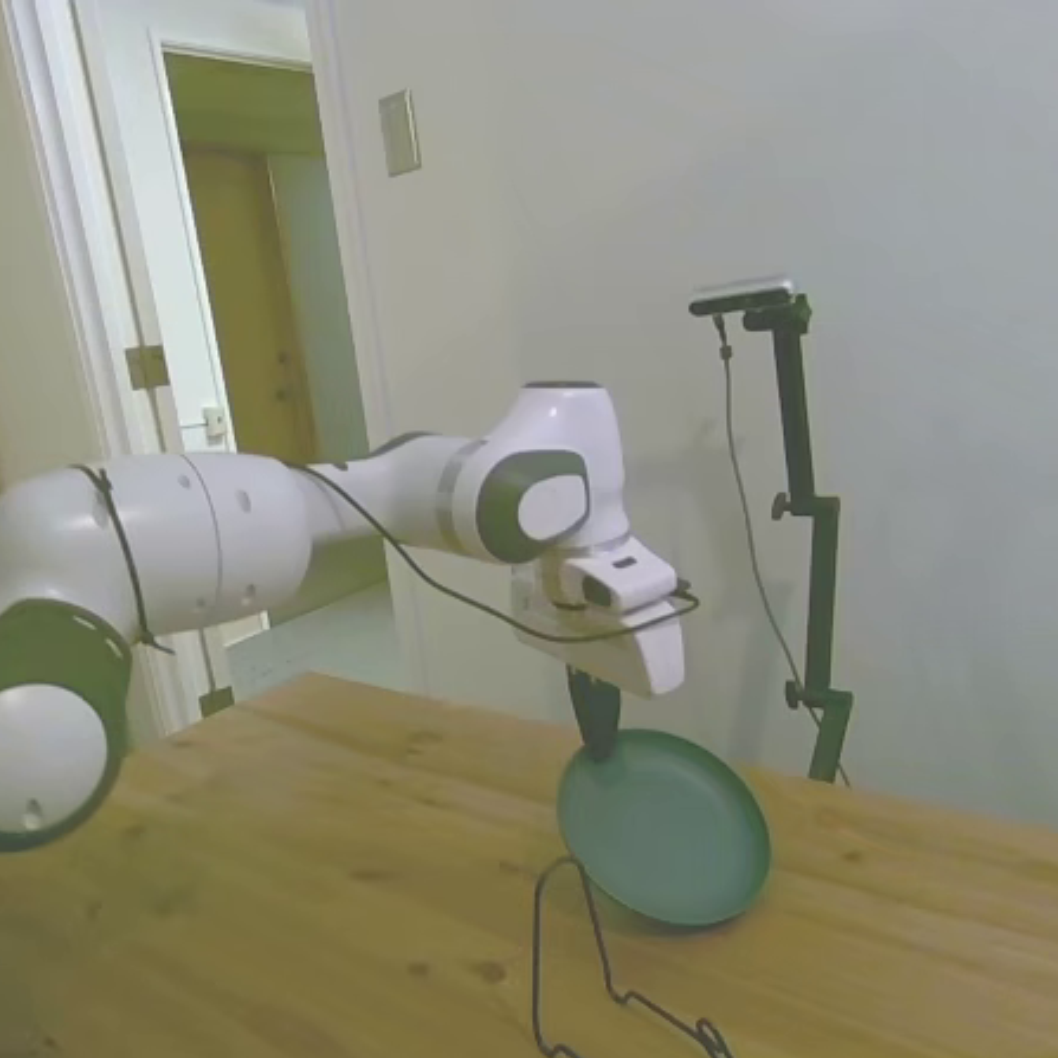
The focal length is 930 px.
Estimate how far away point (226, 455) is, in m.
0.54
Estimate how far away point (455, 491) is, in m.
0.68
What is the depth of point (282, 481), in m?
0.55
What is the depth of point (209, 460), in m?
0.53
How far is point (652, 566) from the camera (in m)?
0.74
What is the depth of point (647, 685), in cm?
73.7
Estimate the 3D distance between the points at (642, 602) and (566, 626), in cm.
10.2
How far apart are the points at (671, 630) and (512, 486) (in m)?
0.18
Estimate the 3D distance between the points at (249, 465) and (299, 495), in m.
0.04
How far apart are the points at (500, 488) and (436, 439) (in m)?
0.10
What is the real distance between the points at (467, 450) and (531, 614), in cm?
21.9
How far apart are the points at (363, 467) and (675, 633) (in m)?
0.28
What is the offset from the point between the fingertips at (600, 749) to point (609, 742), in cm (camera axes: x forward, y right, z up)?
-1.0, 0.7, 0.8
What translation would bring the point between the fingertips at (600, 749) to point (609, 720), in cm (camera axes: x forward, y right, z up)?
-2.2, 0.5, 3.0
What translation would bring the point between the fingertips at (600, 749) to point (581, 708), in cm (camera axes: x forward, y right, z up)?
-1.2, -1.9, 3.9
